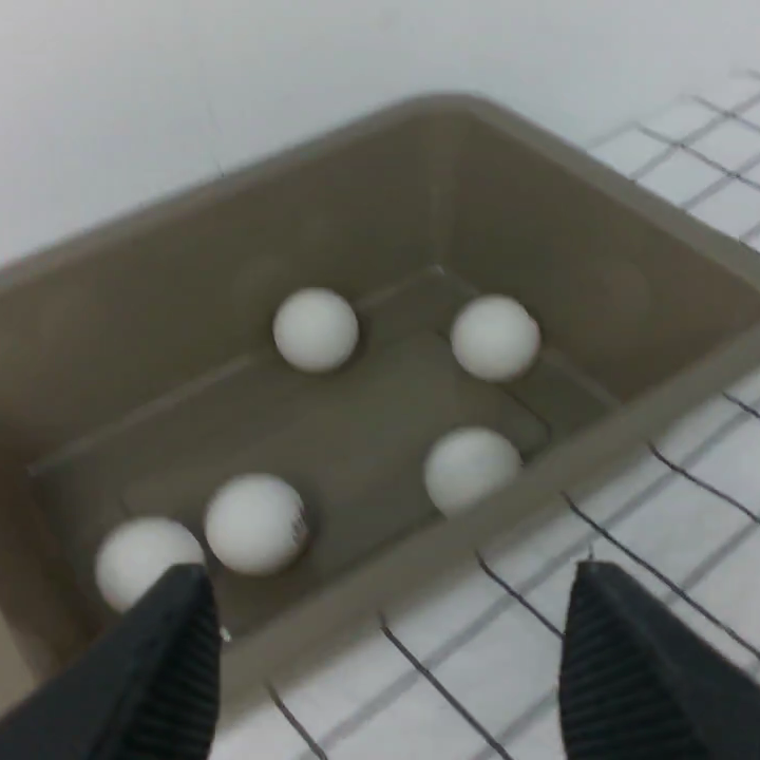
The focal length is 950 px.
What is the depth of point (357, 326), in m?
0.487
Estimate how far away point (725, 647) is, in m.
0.382
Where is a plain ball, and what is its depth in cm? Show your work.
Position in the image: (496, 334)
Opposite edges: (464, 308), (526, 370)
Apparent span = sqrt((526 - 464)**2 + (370 - 308)**2) = 88 px
True span ~ 4.5 cm
Distance = focal length * true span / apparent span = 950 * 4.5 / 88 = 48.6 cm
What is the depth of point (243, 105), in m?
0.452
